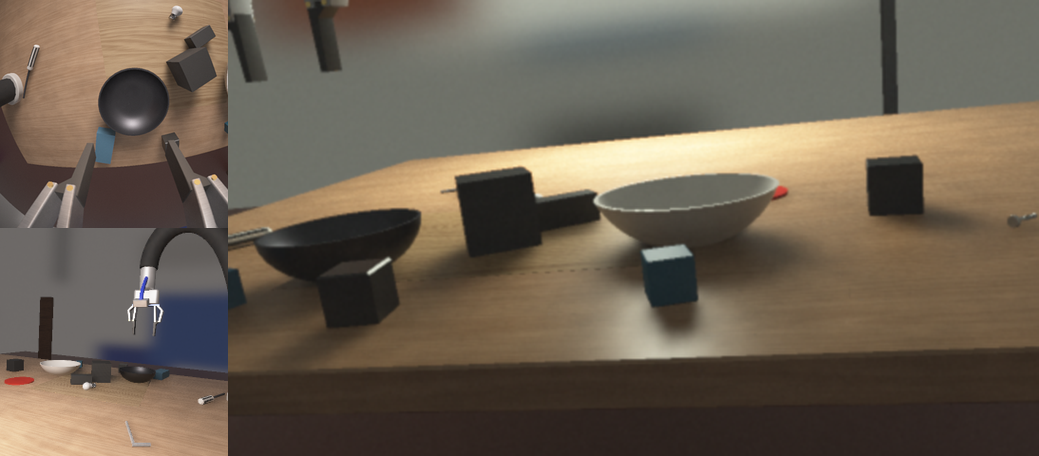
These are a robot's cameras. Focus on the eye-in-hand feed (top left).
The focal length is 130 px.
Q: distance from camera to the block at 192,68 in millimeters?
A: The camera is 177 millimeters from the block at 192,68.
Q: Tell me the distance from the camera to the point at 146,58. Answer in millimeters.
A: The camera is 241 millimeters from the point at 146,58.
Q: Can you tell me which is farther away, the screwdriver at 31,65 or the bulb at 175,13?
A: I'd go with the screwdriver.
